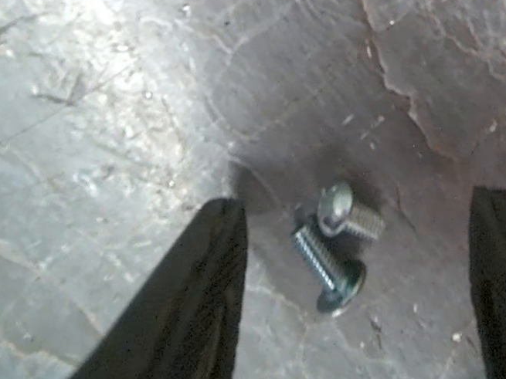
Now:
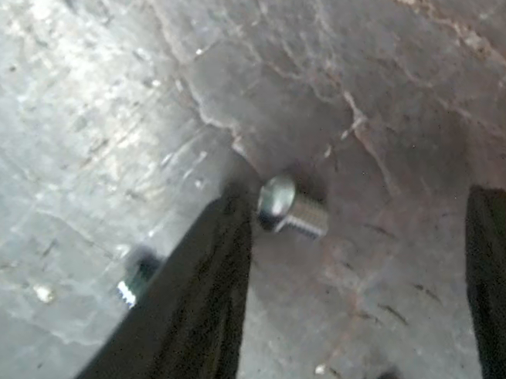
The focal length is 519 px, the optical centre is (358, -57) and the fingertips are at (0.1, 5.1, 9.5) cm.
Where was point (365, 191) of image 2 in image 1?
out of view
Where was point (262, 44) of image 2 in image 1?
[448, 19]
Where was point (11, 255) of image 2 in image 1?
[198, 197]
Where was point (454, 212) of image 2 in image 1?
out of view
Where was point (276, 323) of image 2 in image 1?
[423, 287]
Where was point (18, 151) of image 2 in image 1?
[219, 101]
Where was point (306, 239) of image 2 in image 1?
[458, 208]
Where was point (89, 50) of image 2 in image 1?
[295, 12]
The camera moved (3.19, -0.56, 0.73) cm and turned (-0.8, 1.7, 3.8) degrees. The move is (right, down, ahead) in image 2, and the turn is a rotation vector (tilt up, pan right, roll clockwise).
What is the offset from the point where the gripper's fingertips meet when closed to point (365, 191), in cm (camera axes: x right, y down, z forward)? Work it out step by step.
Match in image 1: out of view, so can't triangulate
Depth ~ 10.1 cm
Right of the camera ~ 0.1 cm
Down from the camera ~ 4.5 cm
Offset = (right, down, depth) - fingertips = (0.1, 4.5, 10.1) - (0.1, 5.1, 9.5) = (0.0, -0.6, 0.6) cm
Between the fingers? maybe
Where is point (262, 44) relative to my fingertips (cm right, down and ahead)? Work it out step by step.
Match in image 1: (448, 19)
Lens distortion: small
Corrected for the turn = (448, 19) rotated by (0.8, -1.7, -3.8) degrees = (437, 6)
Parallax in x = 437 - 262 = 175 px
Pixels from centre = 437 - 358 = 79 px
Depth = (focal length * move right - pixels from centre * move ahead) / parallax = (519 * 3.19 - 79 * 0.73) / 175 = (1655.61 - 57.67) / 175 = 1597.94 / 175 = 9.1 cm
Right of the camera = (x - centre x) * depth / focal length = (262 - 358) * 9.1 / 519 = -1.7 cm
Down from the camera = (y - centre y) * depth / focal length = (44 - (-57)) * 9.1 / 519 = 1.8 cm
Offset = (right, down, depth) - fingertips = (-1.7, 1.8, 9.1) - (0.1, 5.1, 9.5) = (-1.8, -3.3, -0.4) cm
Between the fingers? no
